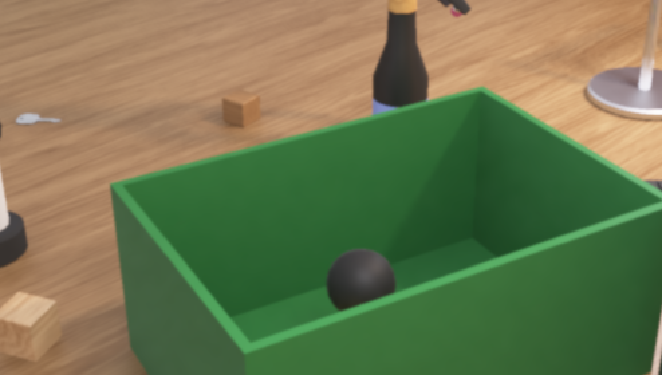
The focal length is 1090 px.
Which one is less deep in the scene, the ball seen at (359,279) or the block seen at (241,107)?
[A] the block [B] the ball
[B] the ball
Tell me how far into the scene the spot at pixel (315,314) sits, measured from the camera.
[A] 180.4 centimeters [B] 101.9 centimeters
[B] 101.9 centimeters
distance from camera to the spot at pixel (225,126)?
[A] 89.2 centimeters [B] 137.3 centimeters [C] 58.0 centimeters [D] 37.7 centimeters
[B] 137.3 centimeters
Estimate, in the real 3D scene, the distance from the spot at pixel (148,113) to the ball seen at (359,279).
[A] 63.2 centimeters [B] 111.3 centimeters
[A] 63.2 centimeters
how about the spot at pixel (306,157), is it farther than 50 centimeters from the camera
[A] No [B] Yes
[B] Yes
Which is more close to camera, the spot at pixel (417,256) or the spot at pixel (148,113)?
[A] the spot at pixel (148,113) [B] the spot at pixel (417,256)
[B] the spot at pixel (417,256)
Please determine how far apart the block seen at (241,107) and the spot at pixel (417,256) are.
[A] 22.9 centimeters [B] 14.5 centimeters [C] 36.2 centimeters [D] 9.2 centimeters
[C] 36.2 centimeters
